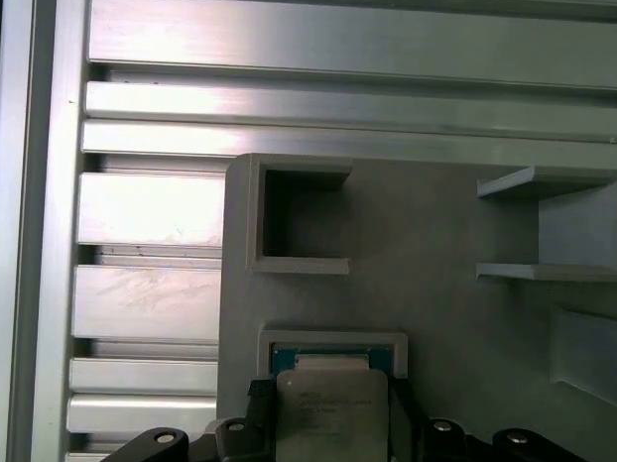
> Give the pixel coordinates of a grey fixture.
<437, 233>
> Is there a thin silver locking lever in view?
No.
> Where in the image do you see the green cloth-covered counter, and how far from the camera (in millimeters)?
I can't see the green cloth-covered counter here.
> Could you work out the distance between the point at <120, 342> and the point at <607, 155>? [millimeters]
234 millimeters.
